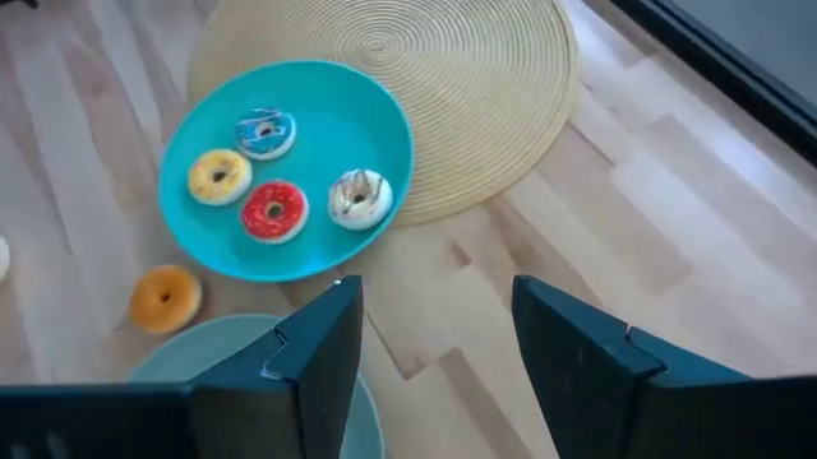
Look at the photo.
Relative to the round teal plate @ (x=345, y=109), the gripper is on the right.
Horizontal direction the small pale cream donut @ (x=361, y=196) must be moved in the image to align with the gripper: right.
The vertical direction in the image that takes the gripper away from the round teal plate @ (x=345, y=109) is down.
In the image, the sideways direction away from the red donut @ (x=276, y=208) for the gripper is right.
